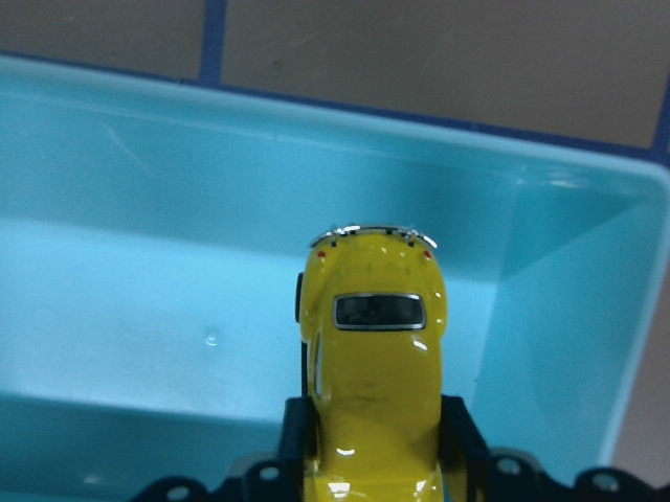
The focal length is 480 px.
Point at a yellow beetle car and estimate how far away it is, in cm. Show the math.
Position in the image: (371, 303)
Opposite edges: (305, 363), (440, 363)
Span in pixels = 440 - 305 = 135 px
Real span ~ 3.8 cm
Distance from the camera = focal length * real span / span in pixels = 480 * 3.8 / 135 = 13.5 cm
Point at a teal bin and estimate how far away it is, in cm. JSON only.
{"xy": [163, 206], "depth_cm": 23.3}
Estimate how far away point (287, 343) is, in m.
0.248
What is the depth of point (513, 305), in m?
0.248
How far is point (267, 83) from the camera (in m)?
0.225
